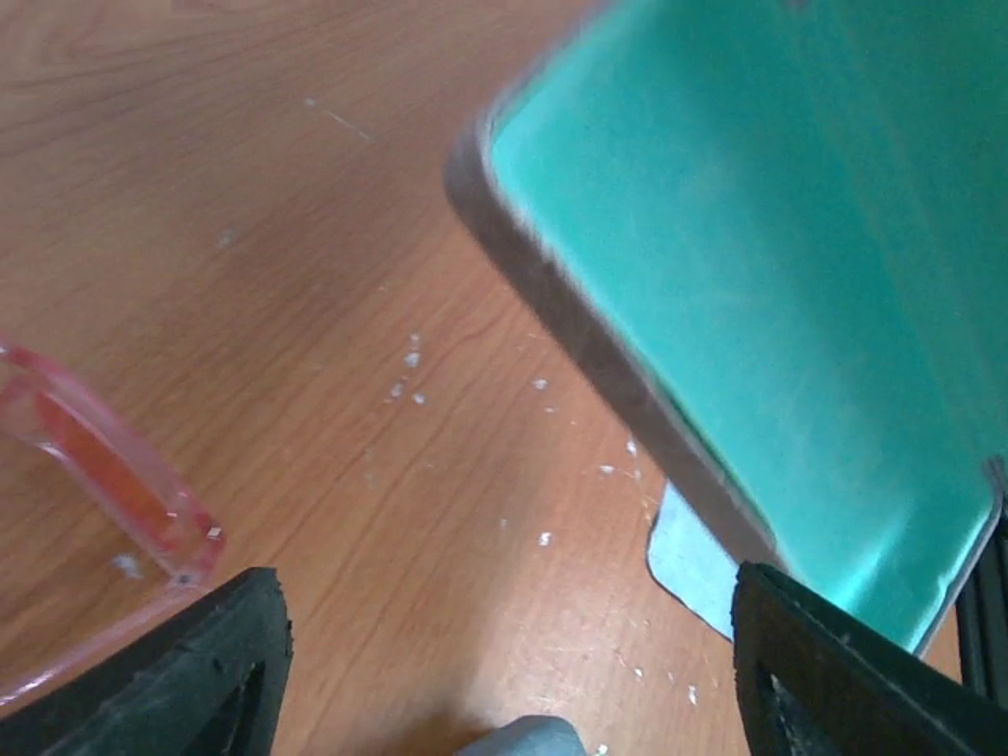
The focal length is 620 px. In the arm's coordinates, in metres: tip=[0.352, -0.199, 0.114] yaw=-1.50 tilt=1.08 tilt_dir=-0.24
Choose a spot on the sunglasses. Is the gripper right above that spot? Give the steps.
Sunglasses: pixel (98, 481)
Going straight down, the gripper lands at: (318, 677)
Offset right in the picture ≈ -0.068 m
Offset up in the picture ≈ 0.044 m
Picture right, in the arm's axes = (cos(yaw), sin(yaw)) = (cos(-1.50), sin(-1.50)) = (0.071, -0.997)
Picture up, in the arm's axes = (-sin(yaw), cos(yaw)) = (0.997, 0.071)
Move = offset right × picture right + offset up × picture up = -0.068 × (0.071, -0.997) + 0.044 × (0.997, 0.071) = (0.039, 0.071) m
Goal = tip + move = (0.352, -0.199) + (0.039, 0.071) = (0.391, -0.128) m
Distance to move = √(0.039² + 0.071²) = 0.081 m
Lined up (within 0.02 m)? 0.081 ≥ 0.02, so no
